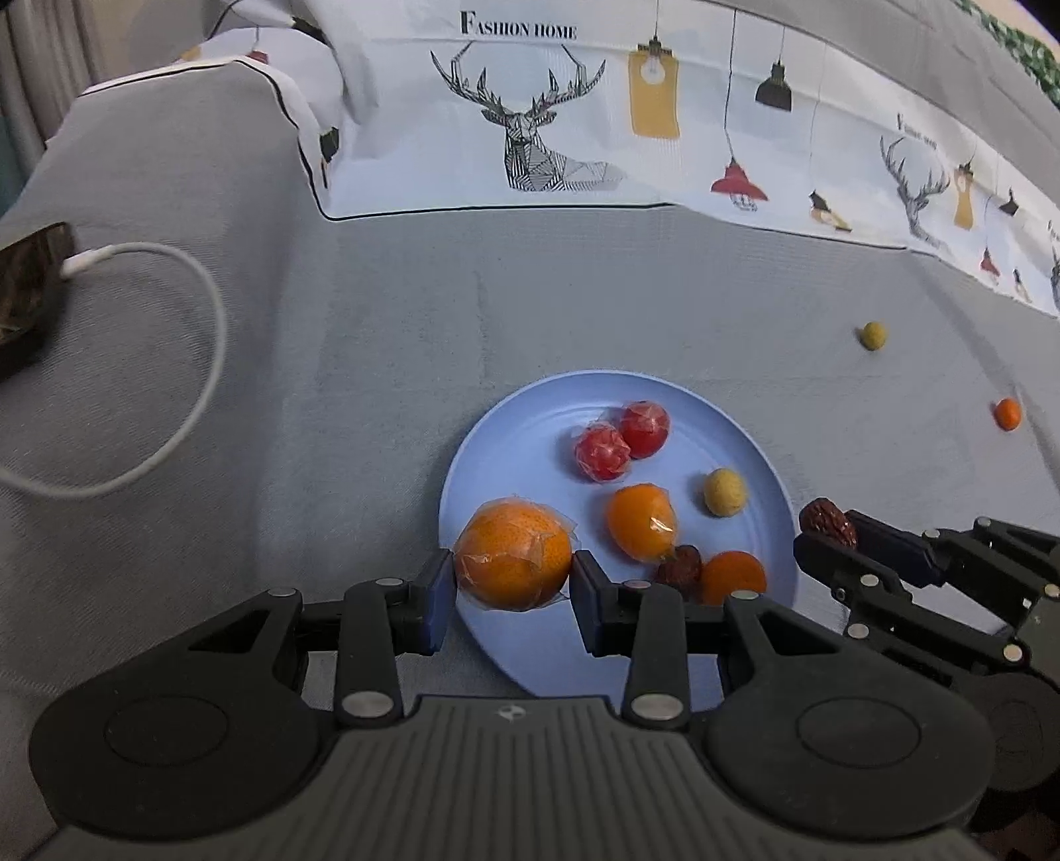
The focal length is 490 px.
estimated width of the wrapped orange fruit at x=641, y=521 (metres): 0.036
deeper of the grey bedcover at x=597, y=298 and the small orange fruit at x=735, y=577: grey bedcover
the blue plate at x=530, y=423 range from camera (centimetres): 28.0
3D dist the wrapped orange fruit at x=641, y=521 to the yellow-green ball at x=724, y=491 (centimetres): 6.2
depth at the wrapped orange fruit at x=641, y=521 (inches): 9.4
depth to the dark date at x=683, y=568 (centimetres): 23.6
